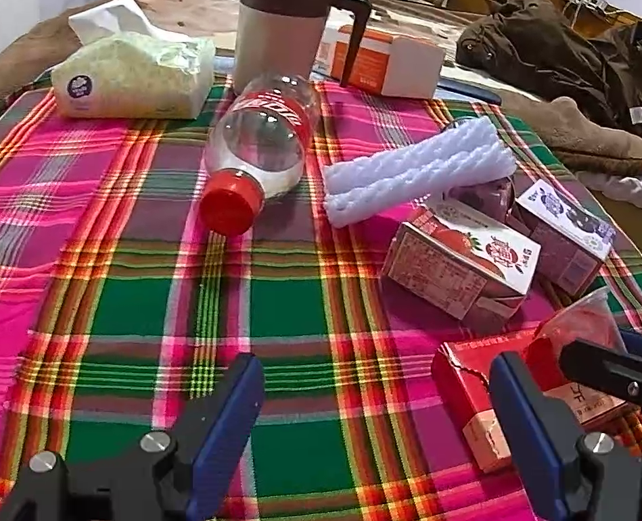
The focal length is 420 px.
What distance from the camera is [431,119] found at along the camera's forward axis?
1.318 ft

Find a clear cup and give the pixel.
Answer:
[581,320]

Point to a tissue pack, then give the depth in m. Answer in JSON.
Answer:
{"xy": [134, 82], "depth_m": 0.286}

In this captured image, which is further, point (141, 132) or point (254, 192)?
point (141, 132)

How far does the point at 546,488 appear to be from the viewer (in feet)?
0.214

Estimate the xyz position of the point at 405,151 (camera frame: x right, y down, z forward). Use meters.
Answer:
(0.047, -0.061, 0.224)

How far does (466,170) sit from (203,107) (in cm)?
23.8

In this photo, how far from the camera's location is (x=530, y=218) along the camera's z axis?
23.3 cm

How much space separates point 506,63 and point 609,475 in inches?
39.29

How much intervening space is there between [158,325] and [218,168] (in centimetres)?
8.7

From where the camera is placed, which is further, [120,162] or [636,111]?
[636,111]

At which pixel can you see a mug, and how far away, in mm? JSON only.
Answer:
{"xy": [283, 18], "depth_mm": 303}

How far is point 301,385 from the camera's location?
16.8cm

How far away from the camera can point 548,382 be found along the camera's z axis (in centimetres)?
15.9

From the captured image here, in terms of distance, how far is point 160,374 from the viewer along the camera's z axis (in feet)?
0.527

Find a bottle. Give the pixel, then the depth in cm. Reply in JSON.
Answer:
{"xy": [260, 150], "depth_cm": 22.1}

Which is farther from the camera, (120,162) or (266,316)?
(120,162)

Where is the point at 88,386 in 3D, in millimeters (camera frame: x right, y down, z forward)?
(-98, 51, 148)

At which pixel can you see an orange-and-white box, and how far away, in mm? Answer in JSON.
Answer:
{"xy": [388, 59], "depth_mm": 378}

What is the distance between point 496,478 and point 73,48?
725 mm

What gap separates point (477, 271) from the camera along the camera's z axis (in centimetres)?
18.7

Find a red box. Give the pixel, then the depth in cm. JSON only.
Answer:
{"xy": [473, 391], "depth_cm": 15.6}

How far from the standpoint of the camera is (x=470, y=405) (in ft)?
0.500
